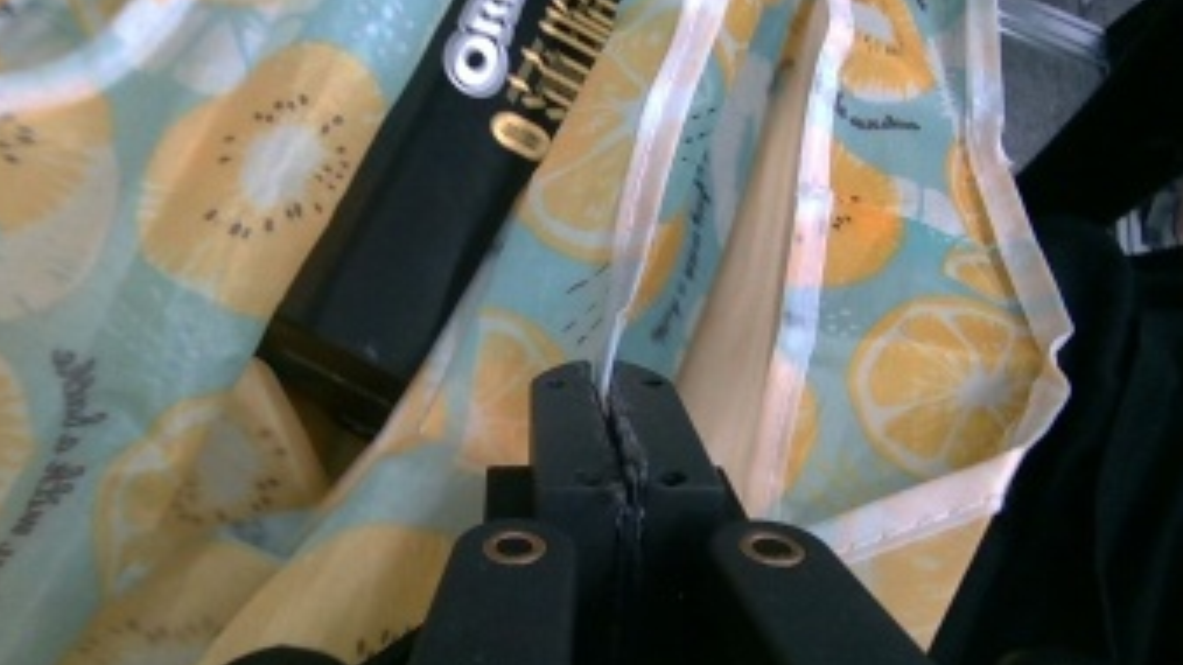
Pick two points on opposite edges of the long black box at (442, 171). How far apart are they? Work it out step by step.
Actual span: about 2.9 cm
Edge pixels: (380, 137), (508, 209)
Span in pixels = sqrt((508 - 380)^2 + (209 - 137)^2) = 147 px
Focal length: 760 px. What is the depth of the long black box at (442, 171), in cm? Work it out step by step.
Distance = focal length * actual span / span in pixels = 760 * 2.9 / 147 = 15.0 cm
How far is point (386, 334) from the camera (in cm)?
12.9
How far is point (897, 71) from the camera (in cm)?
19.1
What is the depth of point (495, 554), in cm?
7.2
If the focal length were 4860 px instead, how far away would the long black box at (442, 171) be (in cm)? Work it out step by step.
Distance = focal length * actual span / span in pixels = 4860 * 2.9 / 147 = 95.9 cm
